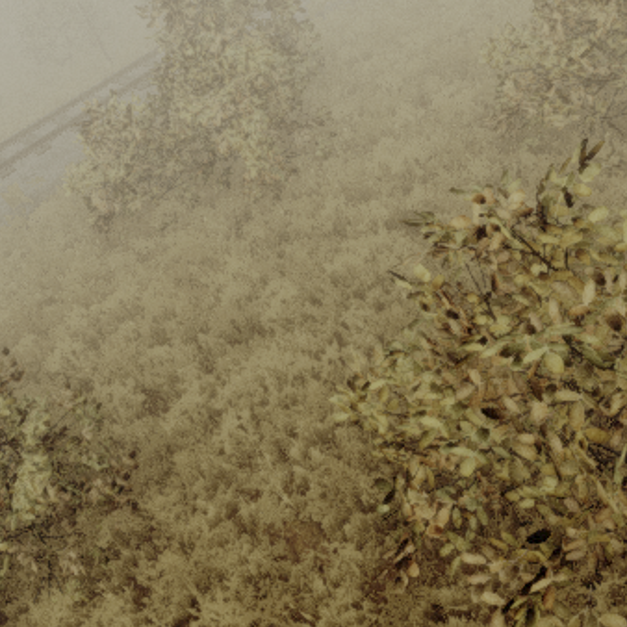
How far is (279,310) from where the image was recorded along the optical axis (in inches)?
292

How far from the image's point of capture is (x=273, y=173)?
8894 millimetres

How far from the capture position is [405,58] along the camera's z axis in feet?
38.8

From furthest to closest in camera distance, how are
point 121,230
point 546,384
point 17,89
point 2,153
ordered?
1. point 17,89
2. point 2,153
3. point 121,230
4. point 546,384

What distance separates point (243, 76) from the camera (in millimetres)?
9160

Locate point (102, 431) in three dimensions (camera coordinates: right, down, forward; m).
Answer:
(-2.48, 1.32, 7.04)

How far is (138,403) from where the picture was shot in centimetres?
729

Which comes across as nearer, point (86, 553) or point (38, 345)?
point (86, 553)

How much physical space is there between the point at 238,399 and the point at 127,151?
520 cm

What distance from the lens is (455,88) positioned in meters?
10.2

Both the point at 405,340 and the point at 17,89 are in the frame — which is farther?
the point at 17,89

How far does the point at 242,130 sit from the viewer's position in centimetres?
914

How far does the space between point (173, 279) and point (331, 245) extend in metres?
2.46

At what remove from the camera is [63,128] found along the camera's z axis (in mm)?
14338

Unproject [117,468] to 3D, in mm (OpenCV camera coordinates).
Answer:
(-1987, 1504, 6110)

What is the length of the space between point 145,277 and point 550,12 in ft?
21.7

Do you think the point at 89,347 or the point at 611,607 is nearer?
the point at 611,607

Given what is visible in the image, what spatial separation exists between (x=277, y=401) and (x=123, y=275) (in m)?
4.21

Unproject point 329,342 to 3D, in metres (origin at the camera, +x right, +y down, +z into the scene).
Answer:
(0.16, 0.29, 7.17)

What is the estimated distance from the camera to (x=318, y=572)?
565cm

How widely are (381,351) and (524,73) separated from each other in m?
5.55

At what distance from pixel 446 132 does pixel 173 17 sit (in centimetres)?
510

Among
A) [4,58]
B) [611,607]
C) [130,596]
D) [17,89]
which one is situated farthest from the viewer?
[4,58]
